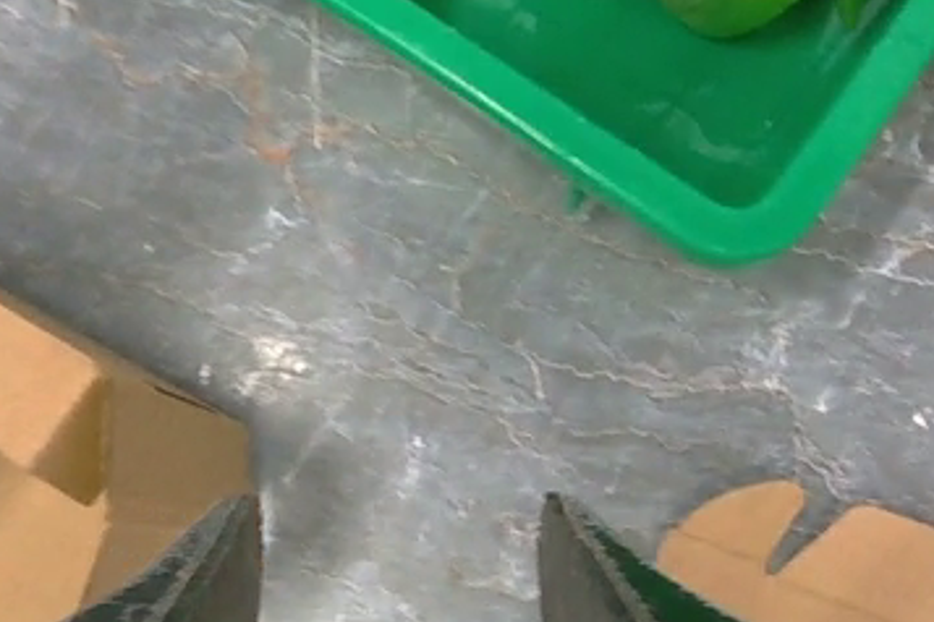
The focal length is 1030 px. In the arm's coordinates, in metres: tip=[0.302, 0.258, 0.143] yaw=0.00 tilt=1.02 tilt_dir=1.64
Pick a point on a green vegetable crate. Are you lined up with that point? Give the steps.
Green vegetable crate: at (715, 139)
Going straight down, the gripper lands at: (449, 528)
Gap right in the picture ≈ 0.075 m
Gap up in the picture ≈ 0.105 m
Picture right, in the arm's axes = (cos(yaw), sin(yaw)) = (cos(0.00), sin(0.00)) = (1.000, 0.000)
Picture up, in the arm's axes = (-sin(yaw), cos(yaw)) = (0.000, 1.000)
Move = gap right × picture right + gap up × picture up = 0.075 × (1.000, 0.000) + 0.105 × (0.000, 1.000) = (0.075, 0.105) m
Target = tip + move = (0.302, 0.258) + (0.075, 0.105) = (0.377, 0.363) m
Length of the move = √(0.075² + 0.105²) = 0.129 m
Lined up (within 0.02 m)? 0.129 ≥ 0.02, so no
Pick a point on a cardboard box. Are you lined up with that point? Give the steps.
Cardboard box: at (901, 605)
Going straight down, the gripper lands at: (449, 528)
Gap right in the picture ≈ 0.116 m
Gap up in the picture ≈ -0.021 m
Picture right, in the arm's axes = (cos(yaw), sin(yaw)) = (cos(0.00), sin(0.00)) = (1.000, 0.000)
Picture up, in the arm's axes = (-sin(yaw), cos(yaw)) = (0.000, 1.000)
Move = gap right × picture right + gap up × picture up = 0.116 × (1.000, 0.000) + (-0.021) × (0.000, 1.000) = (0.116, -0.021) m
Target = tip + move = (0.302, 0.258) + (0.116, -0.021) = (0.418, 0.237) m
Length of the move = √(0.116² + (-0.021)²) = 0.118 m
Lined up (within 0.02 m)? 0.118 ≥ 0.02, so no
